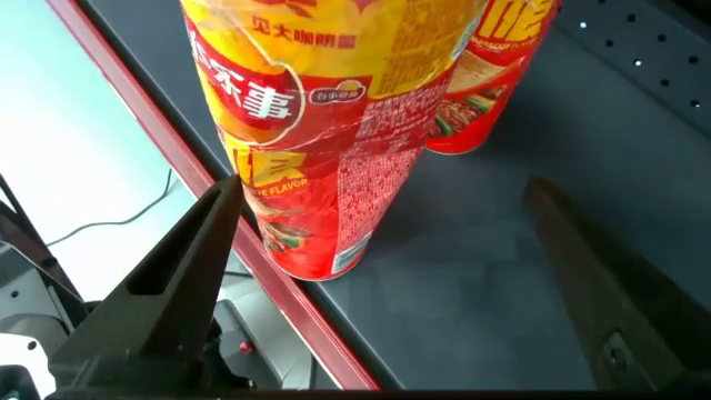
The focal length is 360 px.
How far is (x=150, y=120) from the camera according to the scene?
0.912ft

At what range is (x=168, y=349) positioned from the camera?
74 millimetres

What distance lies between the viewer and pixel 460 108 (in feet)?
0.671

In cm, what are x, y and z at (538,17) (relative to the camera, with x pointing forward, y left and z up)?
(14.6, -7.4, 7.5)

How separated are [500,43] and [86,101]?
1.677 meters

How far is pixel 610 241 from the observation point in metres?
0.088

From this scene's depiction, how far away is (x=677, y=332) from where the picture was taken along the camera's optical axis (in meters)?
0.067

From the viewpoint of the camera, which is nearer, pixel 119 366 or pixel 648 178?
pixel 119 366

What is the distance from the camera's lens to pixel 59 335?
32.2 cm

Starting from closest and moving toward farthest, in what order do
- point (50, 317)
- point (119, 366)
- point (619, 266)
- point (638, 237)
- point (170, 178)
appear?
point (119, 366) → point (619, 266) → point (638, 237) → point (50, 317) → point (170, 178)

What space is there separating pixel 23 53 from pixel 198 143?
1797mm

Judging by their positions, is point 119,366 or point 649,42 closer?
point 119,366

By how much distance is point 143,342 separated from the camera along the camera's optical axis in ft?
0.214

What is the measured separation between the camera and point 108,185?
1.279m

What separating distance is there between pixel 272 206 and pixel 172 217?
49.02 inches

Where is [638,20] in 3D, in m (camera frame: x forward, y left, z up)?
(0.257, -0.202, 0.130)

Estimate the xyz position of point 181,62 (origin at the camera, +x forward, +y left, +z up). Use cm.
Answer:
(30.2, 14.5, 11.7)

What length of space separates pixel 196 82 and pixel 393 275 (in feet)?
0.724

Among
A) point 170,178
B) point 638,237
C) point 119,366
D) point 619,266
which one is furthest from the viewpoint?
point 170,178

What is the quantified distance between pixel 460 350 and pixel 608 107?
21.8 centimetres

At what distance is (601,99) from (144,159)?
1.389 m

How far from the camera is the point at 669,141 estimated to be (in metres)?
0.268

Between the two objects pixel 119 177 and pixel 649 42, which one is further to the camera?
pixel 119 177
